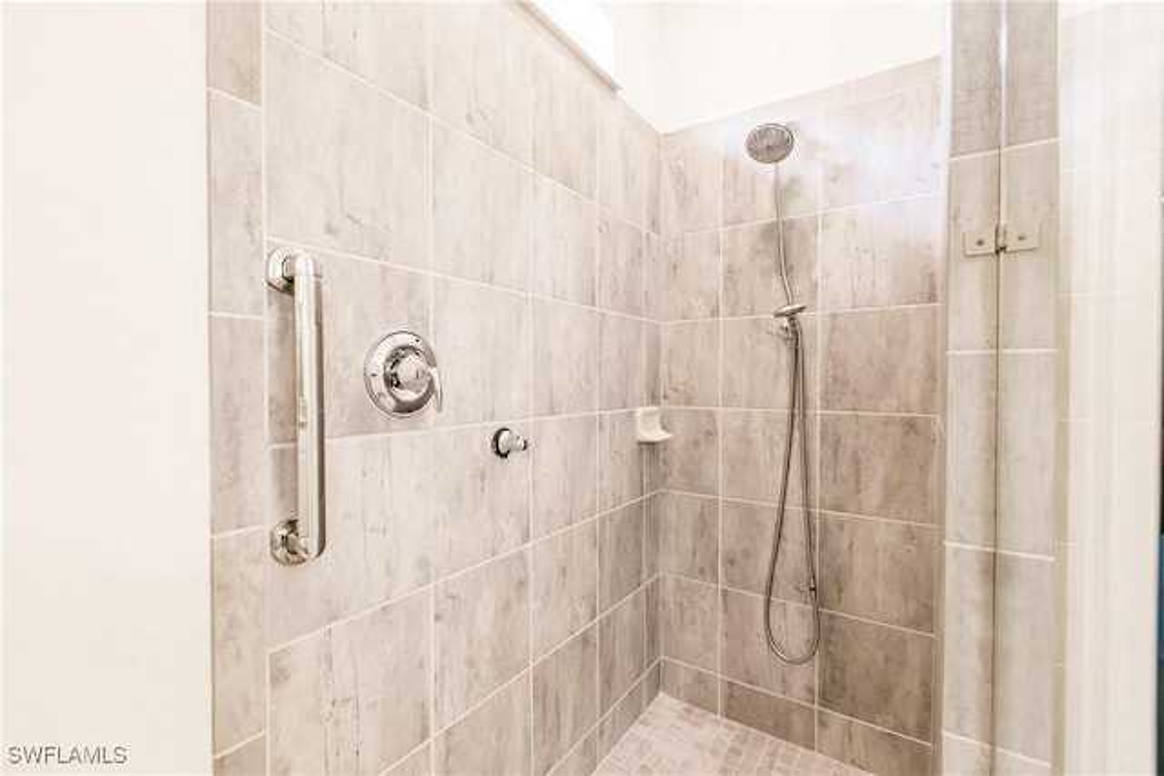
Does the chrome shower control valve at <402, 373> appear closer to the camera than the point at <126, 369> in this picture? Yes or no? no
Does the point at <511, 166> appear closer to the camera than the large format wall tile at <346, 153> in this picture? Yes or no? no
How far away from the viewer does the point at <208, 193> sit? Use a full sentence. The range from the camera to the point at <208, 193> is 0.806 metres.
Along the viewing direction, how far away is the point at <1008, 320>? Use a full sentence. From where the picture was taken, the point at <1008, 320> is about 0.909 metres away.
